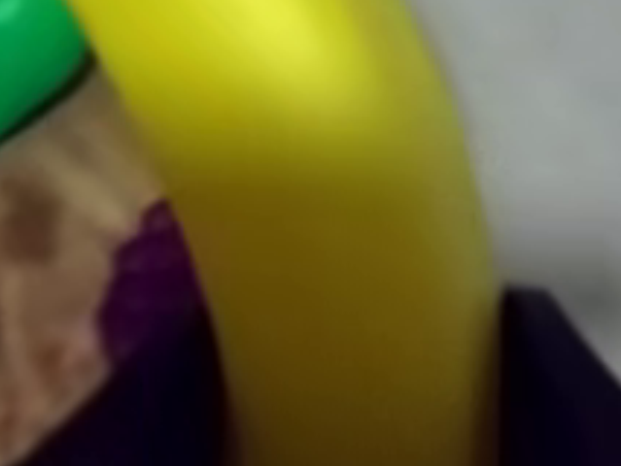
Camera distance of the point at [42, 423]?
A. 15.8 in B. 26.6 in C. 75.5 in D. 44.8 in
Answer: A.
If I'm looking through this camera, how far away is the green pear near [1, 50]?
A. 15.2 in B. 8.1 in
Answer: A.
Checking: how far is the point at [1, 281] from my camera right now?
A. 16.3 in B. 34.7 in C. 157.0 in D. 73.8 in
Answer: A.
Can you tell how far the point at [16, 103] is from the camera?
A. 8.9 in B. 15.8 in
Answer: B.
